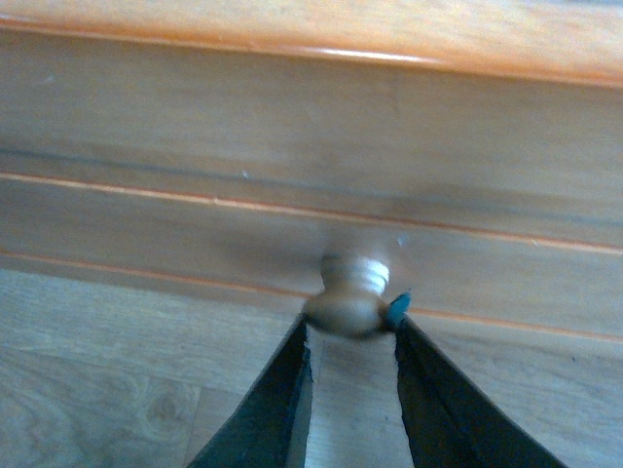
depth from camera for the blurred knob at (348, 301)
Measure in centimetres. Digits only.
8.5

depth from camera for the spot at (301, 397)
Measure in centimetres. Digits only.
7.5

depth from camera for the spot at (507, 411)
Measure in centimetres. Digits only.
39.0

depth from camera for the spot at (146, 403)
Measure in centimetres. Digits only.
39.5

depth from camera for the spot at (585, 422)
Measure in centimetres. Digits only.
38.5

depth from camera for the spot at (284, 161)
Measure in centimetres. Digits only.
6.1

